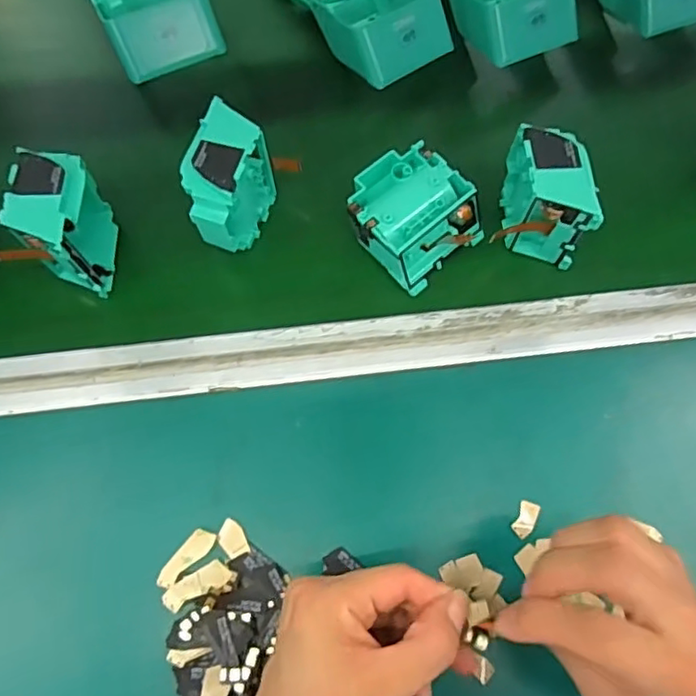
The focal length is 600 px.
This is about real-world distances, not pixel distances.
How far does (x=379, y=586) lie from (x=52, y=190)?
287 mm

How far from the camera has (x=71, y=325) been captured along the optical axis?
1.367ft

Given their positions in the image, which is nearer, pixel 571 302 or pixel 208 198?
pixel 208 198

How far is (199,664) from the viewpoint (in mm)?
335

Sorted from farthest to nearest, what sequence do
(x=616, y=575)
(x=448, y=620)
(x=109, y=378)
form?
(x=109, y=378) > (x=448, y=620) > (x=616, y=575)

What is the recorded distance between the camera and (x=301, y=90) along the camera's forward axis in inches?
19.14

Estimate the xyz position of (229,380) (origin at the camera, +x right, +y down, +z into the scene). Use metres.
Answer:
(-0.074, 0.019, 0.387)

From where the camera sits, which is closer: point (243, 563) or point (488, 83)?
point (243, 563)

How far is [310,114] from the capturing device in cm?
47.9

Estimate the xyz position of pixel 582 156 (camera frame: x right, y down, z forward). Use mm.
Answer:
(146, -119, 363)

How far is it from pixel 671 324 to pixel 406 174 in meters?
0.204

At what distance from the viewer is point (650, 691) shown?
239mm

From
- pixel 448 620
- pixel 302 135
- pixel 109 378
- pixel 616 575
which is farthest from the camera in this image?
pixel 302 135

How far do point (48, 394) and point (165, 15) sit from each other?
0.284 metres

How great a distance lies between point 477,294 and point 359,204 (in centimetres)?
10.6

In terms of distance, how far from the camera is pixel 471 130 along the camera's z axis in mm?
467

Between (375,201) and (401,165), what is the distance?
3.5cm

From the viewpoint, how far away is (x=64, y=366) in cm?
39.5

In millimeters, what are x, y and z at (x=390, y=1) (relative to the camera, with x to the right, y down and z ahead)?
(36, -288, 479)

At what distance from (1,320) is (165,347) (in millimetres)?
119

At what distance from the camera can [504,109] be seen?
0.477 meters

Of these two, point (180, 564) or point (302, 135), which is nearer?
point (180, 564)

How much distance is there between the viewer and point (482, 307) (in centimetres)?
40.3
